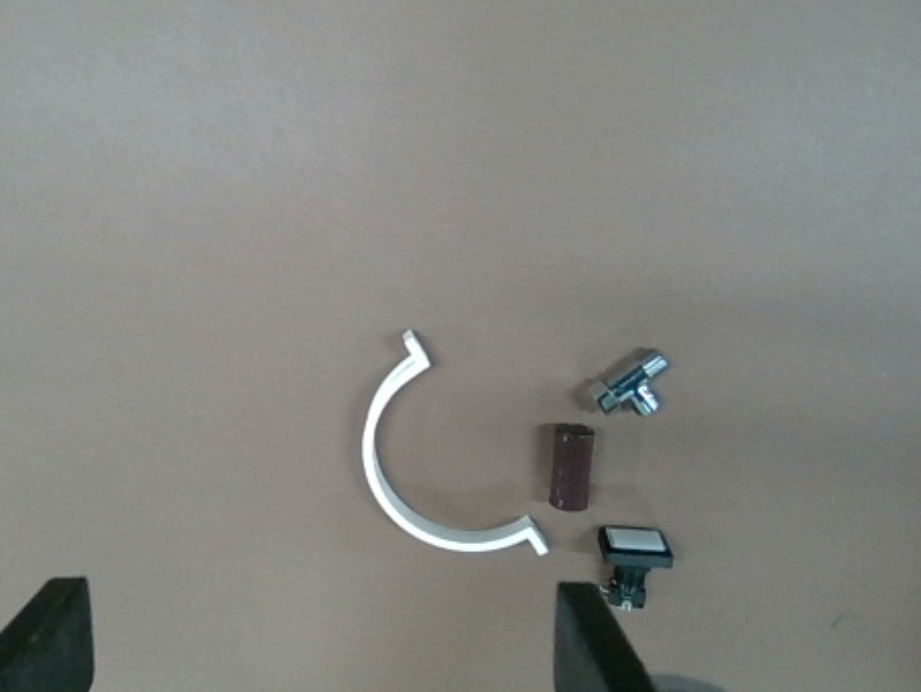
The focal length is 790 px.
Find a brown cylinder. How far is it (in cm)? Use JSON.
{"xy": [572, 456], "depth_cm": 58.8}
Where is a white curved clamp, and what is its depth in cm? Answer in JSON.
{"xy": [472, 542], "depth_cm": 60.7}
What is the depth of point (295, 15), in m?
0.56
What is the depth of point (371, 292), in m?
0.60
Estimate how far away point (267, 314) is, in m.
0.61
